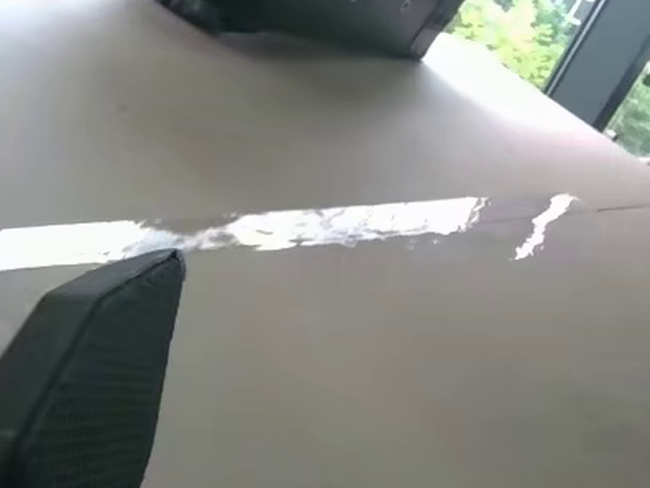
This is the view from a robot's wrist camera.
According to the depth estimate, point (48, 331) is 71 mm from the camera.
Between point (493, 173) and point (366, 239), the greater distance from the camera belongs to point (493, 173).
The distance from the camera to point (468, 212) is 388 mm.
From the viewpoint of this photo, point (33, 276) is 207 mm away.
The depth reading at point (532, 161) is 549 mm.
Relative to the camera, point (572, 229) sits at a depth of 440 mm.
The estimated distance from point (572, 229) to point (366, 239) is 197 mm.
